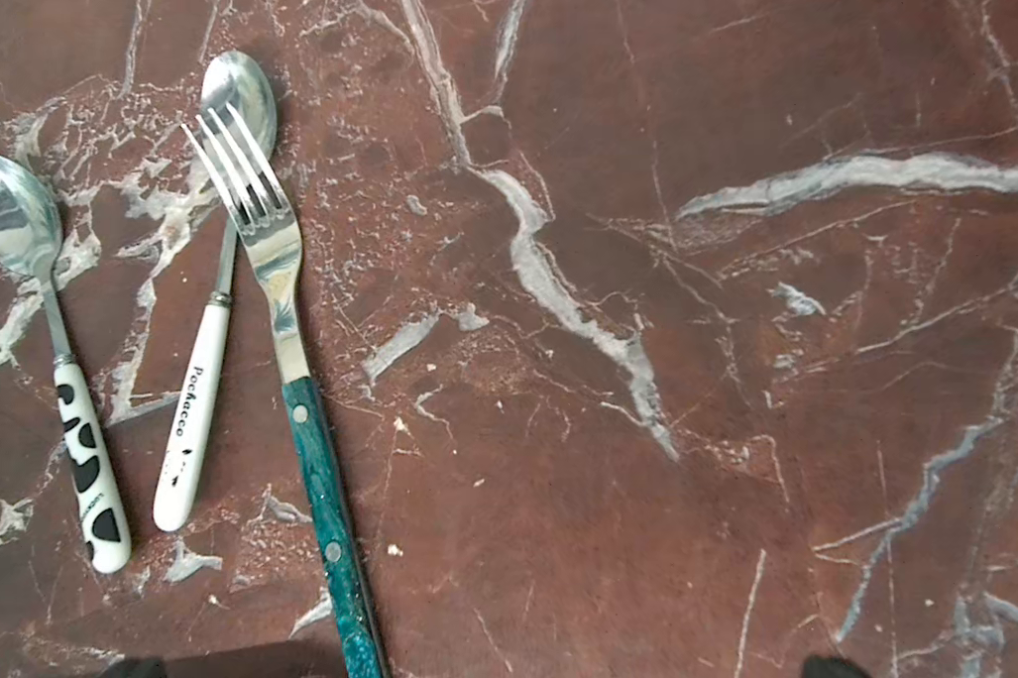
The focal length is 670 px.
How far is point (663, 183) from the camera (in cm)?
22.7
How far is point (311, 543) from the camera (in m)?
0.242
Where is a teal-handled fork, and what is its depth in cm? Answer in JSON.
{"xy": [245, 178], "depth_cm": 26.7}
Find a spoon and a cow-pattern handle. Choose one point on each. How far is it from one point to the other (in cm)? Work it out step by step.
Spoon: at (13, 207), depth ≈ 28.7 cm
Cow-pattern handle: at (99, 501), depth ≈ 25.6 cm
Gap in the image plane ≈ 12.2 cm
Depth gap = 28.7 - 25.6 = 3.1 cm
Straight-line distance = sqrt(gap in the image plane^2 + depth gap^2) = sqrt(12.2^2 + 3.1^2) = 12.6 cm
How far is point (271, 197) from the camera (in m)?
0.267
